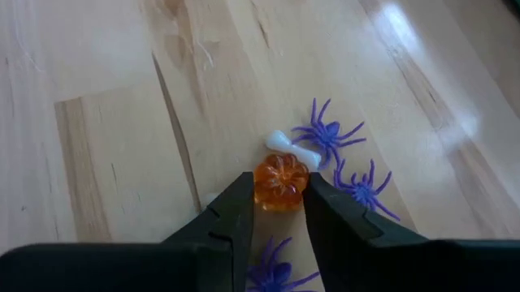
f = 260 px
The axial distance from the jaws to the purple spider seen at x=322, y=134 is 20 millimetres.
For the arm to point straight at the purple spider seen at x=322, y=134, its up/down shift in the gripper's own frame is 18 millimetres up.
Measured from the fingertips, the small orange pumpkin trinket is 8 millimetres away.
